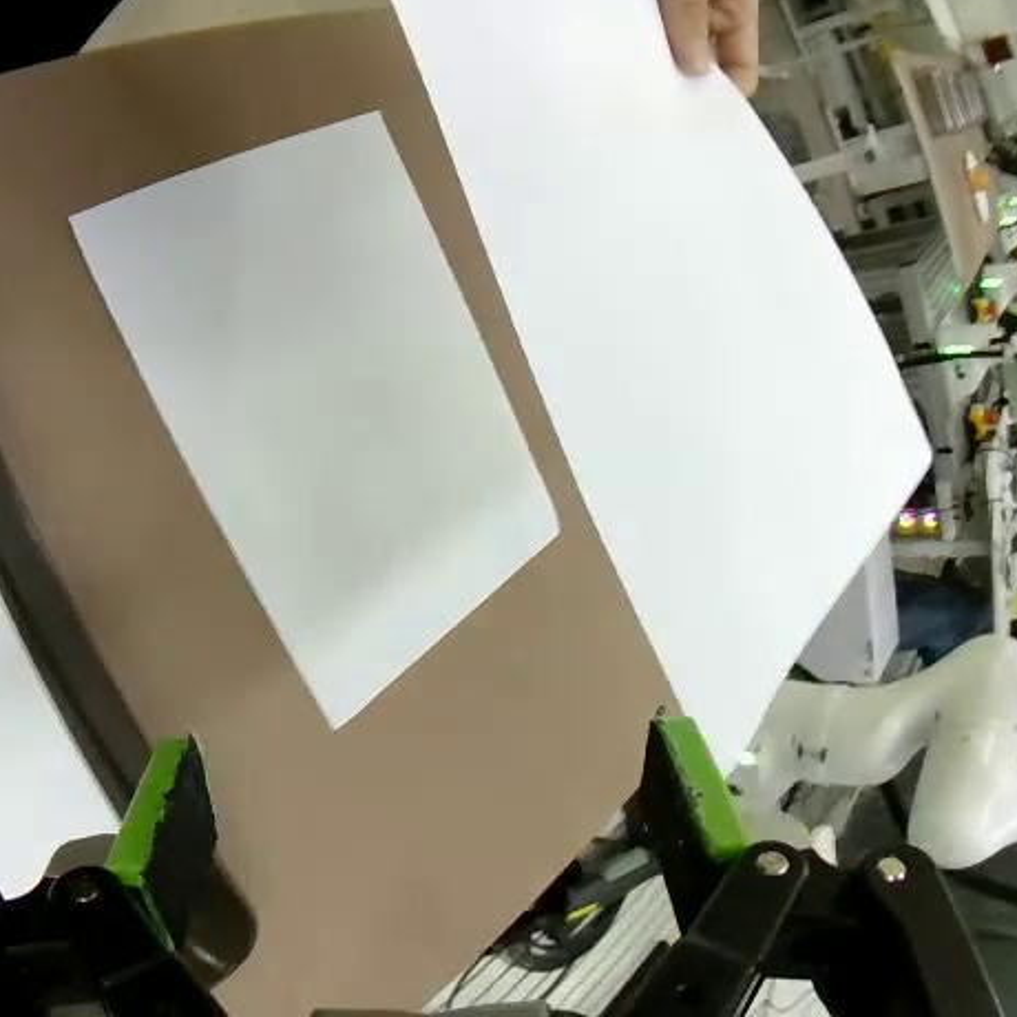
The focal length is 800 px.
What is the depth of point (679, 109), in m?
0.28
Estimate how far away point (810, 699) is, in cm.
80.7
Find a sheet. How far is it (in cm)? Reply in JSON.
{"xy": [277, 281], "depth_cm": 40.9}
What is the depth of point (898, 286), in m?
1.75
